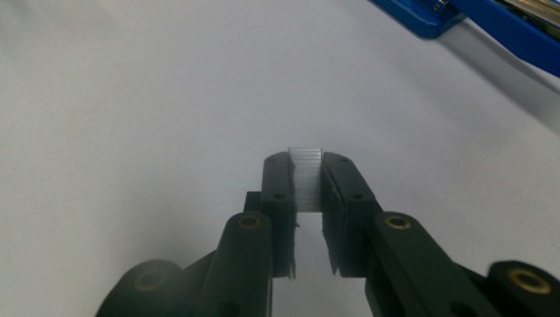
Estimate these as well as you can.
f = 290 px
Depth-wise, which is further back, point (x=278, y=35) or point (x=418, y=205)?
Point (x=278, y=35) is deeper.

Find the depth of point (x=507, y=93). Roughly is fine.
Somewhere near 7 inches.

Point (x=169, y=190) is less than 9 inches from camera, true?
yes

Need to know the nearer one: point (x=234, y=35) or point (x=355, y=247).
Point (x=355, y=247) is the nearer one.

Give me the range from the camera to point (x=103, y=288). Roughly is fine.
I'd estimate 6 inches.

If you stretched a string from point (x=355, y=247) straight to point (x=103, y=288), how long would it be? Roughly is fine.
About 5 inches, straight-line.

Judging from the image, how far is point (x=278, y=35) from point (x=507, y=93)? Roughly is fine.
approx 6 inches

